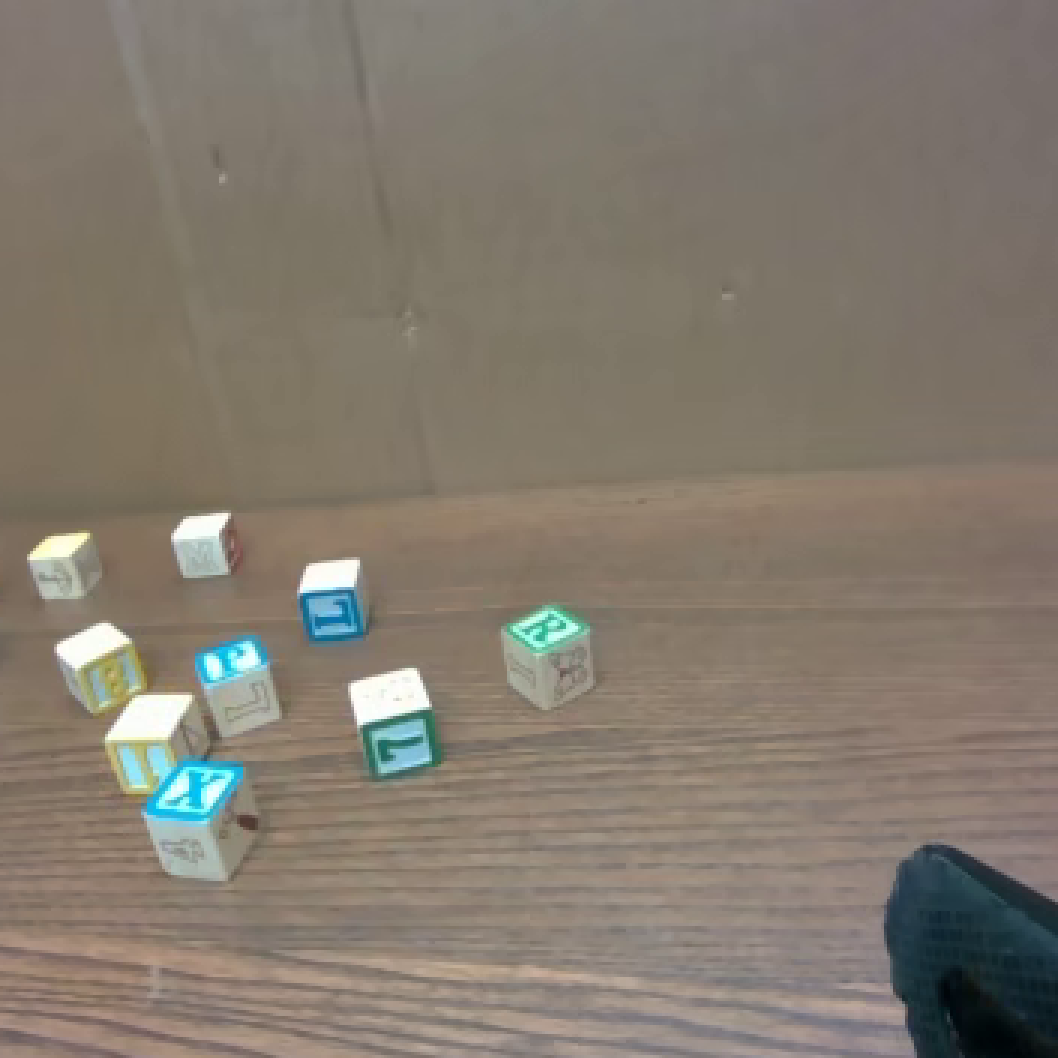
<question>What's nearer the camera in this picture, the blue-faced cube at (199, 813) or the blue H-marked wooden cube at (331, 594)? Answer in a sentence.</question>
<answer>The nearer to the camera, of the blue-faced cube at (199, 813) and the blue H-marked wooden cube at (331, 594), is the blue-faced cube.</answer>
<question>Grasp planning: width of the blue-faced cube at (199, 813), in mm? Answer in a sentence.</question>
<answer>The breadth of the blue-faced cube at (199, 813) is about 39 mm.</answer>
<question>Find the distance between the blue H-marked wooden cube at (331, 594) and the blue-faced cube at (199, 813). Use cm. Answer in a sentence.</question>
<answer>A string stretched from the blue H-marked wooden cube at (331, 594) to the blue-faced cube at (199, 813) would measure 15.9 cm.</answer>
